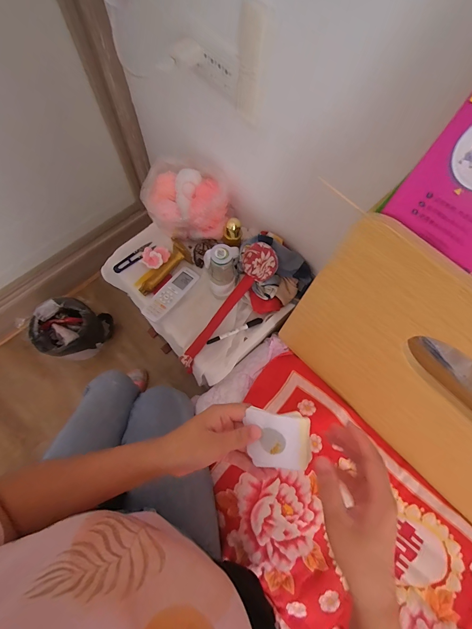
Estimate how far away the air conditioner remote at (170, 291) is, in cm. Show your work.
Opposite edges: (146, 318), (194, 270)
True size parallel to the image plane ≈ 16.0 cm
Size in pixels = √((194 − 146)² + (318 − 270)²) = 68 px
Focal length ≈ 290 px
Depth = focal length × true size ÷ size in pixels = 290 × 16.0 ÷ 68 = 68.2 cm
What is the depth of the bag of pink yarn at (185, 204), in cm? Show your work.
Opposite edges: (140, 199), (229, 199)
True size parallel to the image plane ≈ 22.0 cm
Size in pixels = 229 − 140 = 89 px
Depth = focal length × true size ÷ size in pixels = 290 × 22.0 ÷ 89 = 71.7 cm
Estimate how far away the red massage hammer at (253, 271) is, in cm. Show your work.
Opposite edges: (264, 242), (190, 370)
True size parallel to the image plane ≈ 32.3 cm
Size in pixels = √((264 − 190)² + (370 − 242)²) = 148 px
Depth = focal length × true size ÷ size in pixels = 290 × 32.3 ÷ 148 = 63.3 cm
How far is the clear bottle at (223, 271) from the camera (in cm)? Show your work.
Opposite edges: (223, 243), (218, 298)
True size parallel to the image plane ≈ 11.9 cm
Size in pixels = √((223 − 218)² + (298 − 243)²) = 55 px
Depth = focal length × true size ÷ size in pixels = 290 × 11.9 ÷ 55 = 62.7 cm
